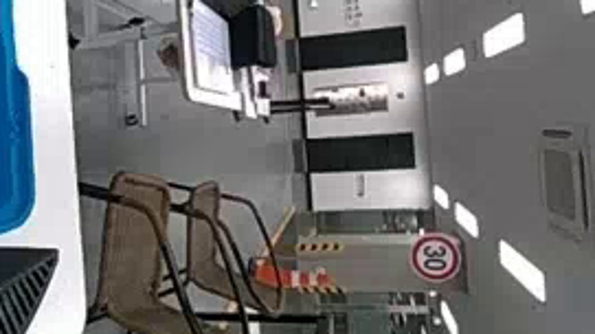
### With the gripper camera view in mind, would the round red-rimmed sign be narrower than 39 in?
Yes.

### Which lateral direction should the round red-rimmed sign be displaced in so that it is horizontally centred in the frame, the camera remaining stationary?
Left.

